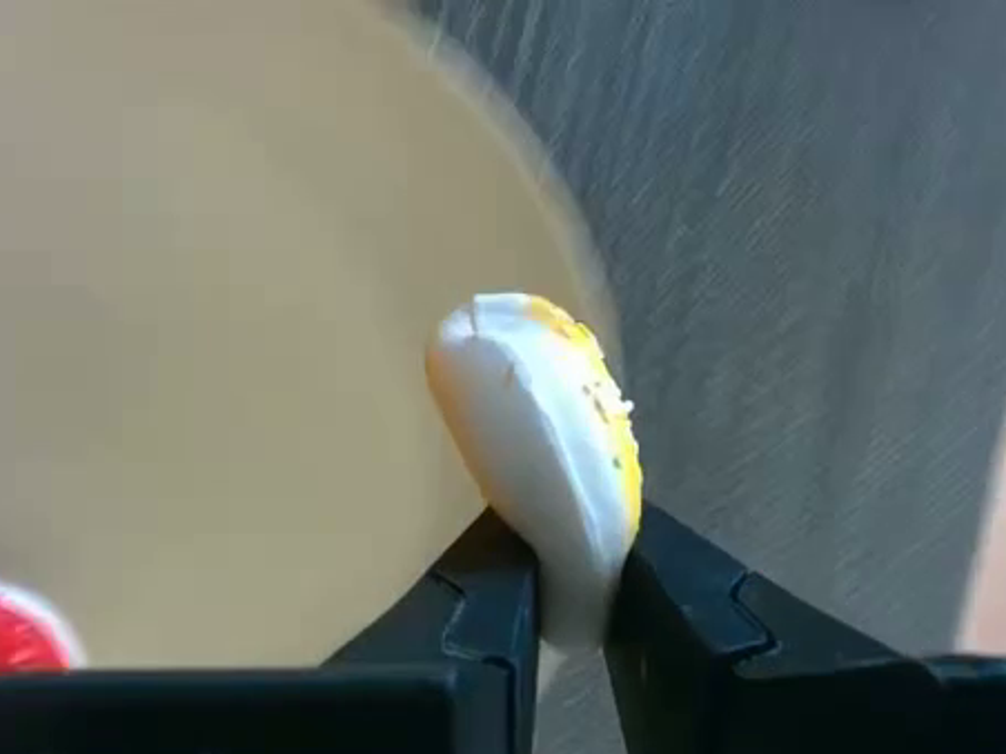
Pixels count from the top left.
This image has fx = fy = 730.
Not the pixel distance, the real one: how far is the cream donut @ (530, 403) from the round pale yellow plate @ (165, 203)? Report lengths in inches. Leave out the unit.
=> 4.1
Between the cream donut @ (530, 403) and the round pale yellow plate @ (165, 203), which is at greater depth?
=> round pale yellow plate
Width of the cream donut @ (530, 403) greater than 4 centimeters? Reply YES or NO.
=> NO
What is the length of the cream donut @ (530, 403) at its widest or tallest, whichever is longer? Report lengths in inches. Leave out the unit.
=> 1.5
